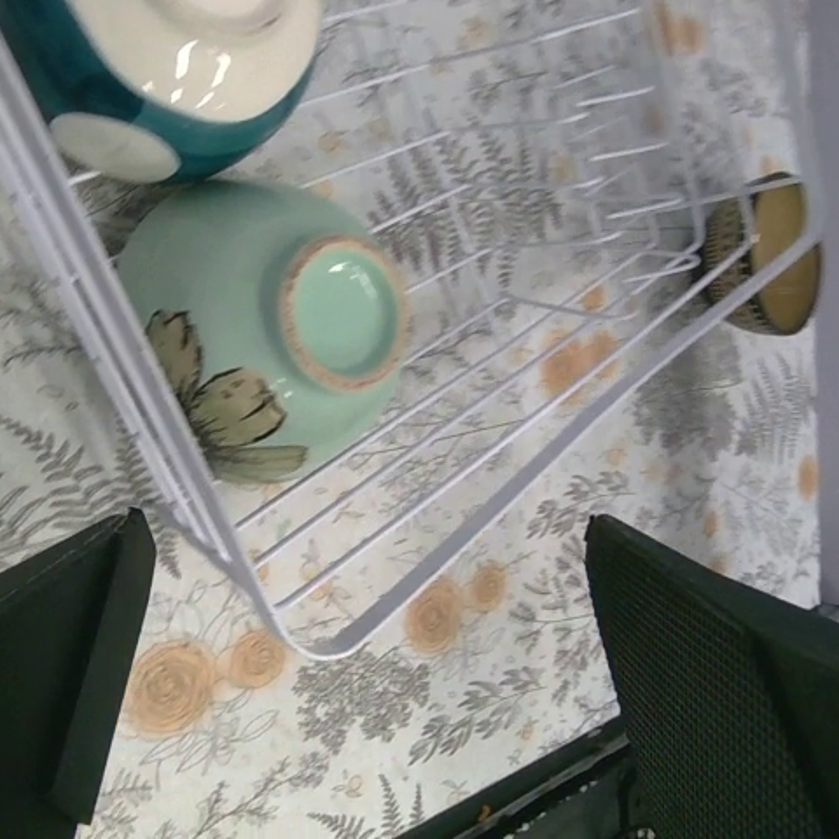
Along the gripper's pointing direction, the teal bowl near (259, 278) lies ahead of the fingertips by 11 cm.
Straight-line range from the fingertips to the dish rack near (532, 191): 35 cm.
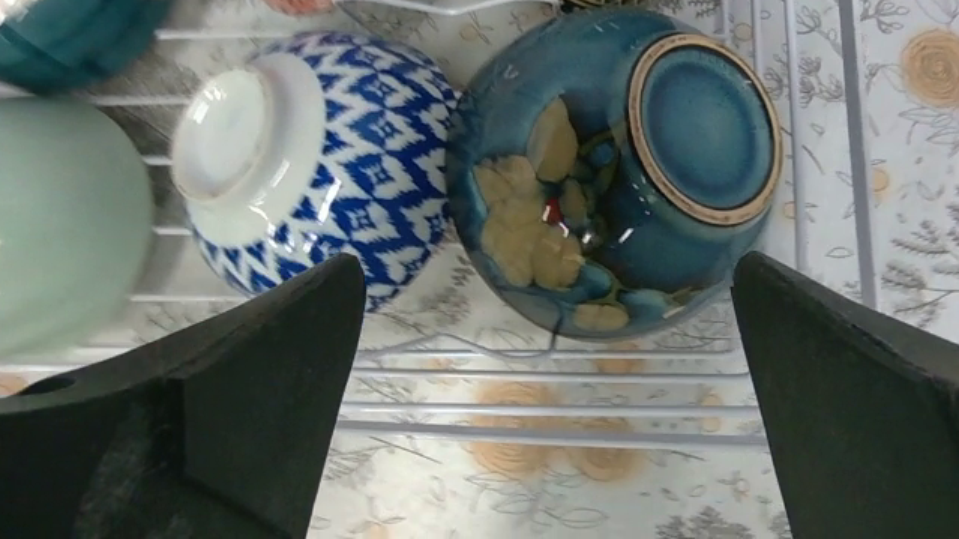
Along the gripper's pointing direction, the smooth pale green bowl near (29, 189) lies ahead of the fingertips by 7 cm.
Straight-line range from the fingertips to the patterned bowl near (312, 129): 10 cm.
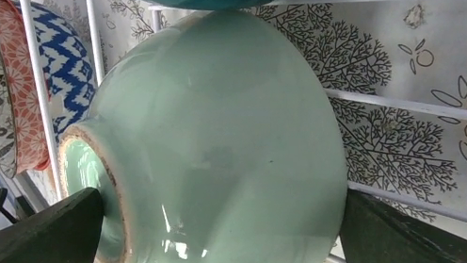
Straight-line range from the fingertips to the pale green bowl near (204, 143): 4 cm.
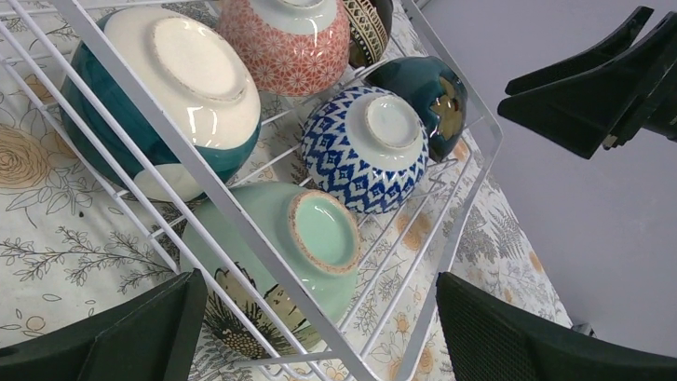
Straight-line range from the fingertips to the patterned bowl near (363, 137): 18 cm.
